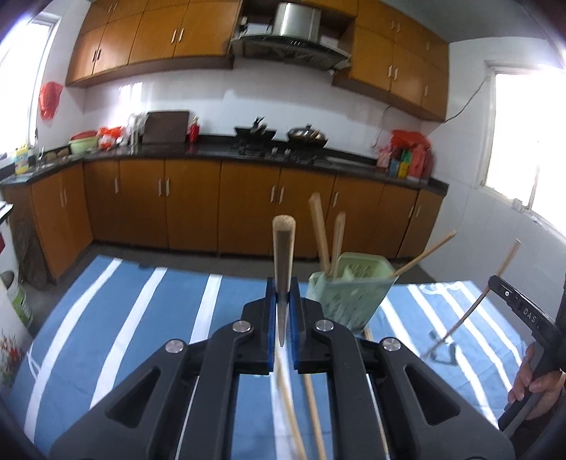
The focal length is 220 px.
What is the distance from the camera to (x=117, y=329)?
0.271 meters

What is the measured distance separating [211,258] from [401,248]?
5.427 feet

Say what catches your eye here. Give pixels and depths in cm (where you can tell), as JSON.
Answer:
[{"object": "green perforated utensil basket", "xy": [348, 293], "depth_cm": 30.8}, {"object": "blue striped tablecloth", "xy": [141, 335], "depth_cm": 28.0}, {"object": "wooden chopstick", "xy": [283, 247]}]

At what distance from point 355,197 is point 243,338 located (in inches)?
61.79

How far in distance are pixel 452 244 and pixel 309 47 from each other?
6.514ft

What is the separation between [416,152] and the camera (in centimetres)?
162.5

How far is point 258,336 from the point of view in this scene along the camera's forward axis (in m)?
0.077

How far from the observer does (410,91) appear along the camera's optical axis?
4.444ft

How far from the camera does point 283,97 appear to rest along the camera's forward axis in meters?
1.633

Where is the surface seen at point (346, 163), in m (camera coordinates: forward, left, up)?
(1.819, -0.571, 0.604)

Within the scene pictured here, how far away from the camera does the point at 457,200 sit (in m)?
1.470

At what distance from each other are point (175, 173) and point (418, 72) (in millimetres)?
2189

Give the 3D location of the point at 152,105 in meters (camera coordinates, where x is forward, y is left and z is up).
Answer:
(1.467, 1.175, 1.135)

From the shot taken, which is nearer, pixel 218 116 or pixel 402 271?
pixel 402 271

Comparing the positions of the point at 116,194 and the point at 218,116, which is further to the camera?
the point at 218,116

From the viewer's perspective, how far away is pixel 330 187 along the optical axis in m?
1.458

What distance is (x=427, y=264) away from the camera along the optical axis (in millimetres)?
1816

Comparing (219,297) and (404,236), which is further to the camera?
(404,236)
